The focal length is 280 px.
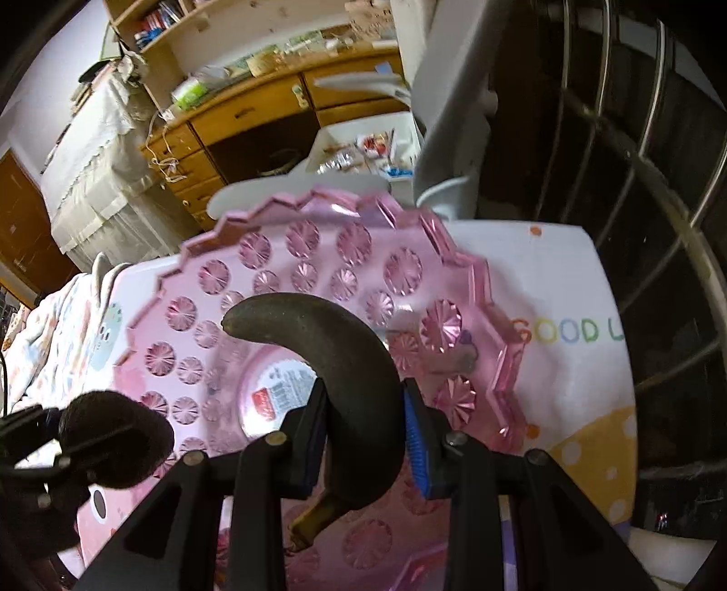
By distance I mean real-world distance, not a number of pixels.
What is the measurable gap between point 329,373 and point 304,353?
0.019 meters

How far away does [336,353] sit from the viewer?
11.3 cm

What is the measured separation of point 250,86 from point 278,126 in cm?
55.8

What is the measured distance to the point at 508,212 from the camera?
63.5 cm

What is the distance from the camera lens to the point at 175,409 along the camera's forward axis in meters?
0.170

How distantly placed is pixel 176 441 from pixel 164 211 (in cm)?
141.1

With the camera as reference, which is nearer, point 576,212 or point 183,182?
point 576,212

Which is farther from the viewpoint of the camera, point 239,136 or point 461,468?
point 239,136

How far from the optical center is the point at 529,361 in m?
0.165

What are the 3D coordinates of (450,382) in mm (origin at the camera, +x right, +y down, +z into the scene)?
(43, 35, 133)

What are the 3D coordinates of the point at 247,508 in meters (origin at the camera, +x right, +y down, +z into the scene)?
(-0.027, 0.045, 0.049)

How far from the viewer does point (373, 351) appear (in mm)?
116

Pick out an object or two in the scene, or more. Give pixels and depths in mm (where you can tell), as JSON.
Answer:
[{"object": "blackened banana", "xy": [346, 355], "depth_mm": 112}, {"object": "avocado", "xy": [114, 437]}, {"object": "bed", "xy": [55, 328]}]

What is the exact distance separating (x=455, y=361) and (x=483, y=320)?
0.025 meters

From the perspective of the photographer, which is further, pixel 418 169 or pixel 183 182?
pixel 183 182

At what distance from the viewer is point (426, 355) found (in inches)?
5.95

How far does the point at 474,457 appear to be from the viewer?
0.224 ft

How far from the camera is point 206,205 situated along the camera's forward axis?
3.649ft
